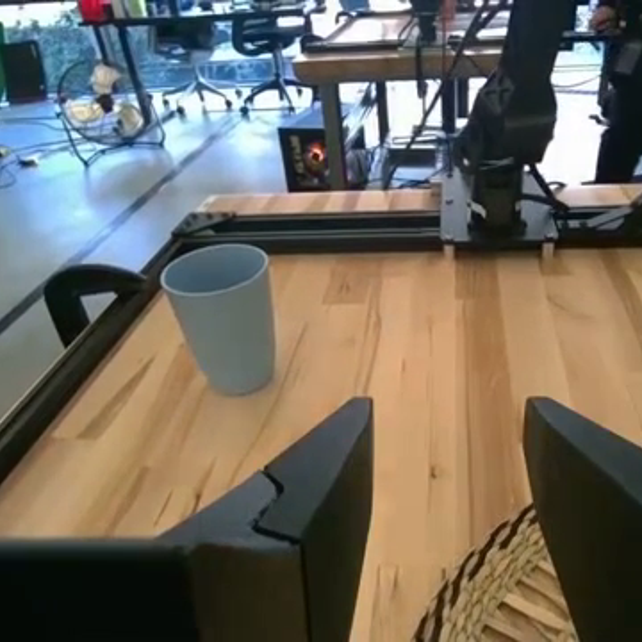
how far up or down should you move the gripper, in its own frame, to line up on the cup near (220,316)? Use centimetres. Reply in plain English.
For the arm to point straight at the cup near (220,316), its up/down shift in the gripper's own frame is 8.1 centimetres down.
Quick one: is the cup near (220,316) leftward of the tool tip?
yes
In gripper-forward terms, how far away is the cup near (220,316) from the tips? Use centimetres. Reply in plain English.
In the gripper's forward direction, the gap from the tips to the cup near (220,316) measures 30.2 centimetres.
